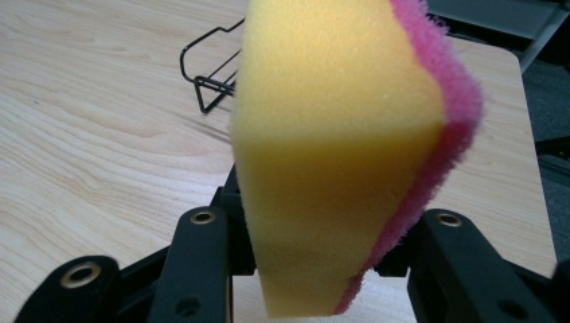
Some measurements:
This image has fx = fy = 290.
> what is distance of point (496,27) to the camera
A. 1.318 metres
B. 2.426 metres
A
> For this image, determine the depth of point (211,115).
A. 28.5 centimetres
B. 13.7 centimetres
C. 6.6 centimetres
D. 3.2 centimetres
A
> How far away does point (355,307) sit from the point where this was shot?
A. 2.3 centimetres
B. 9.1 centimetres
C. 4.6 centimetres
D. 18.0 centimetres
D
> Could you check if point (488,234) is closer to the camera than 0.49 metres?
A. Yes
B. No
A
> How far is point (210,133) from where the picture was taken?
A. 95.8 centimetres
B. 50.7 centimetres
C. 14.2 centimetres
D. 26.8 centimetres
D
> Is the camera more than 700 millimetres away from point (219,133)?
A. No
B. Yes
A
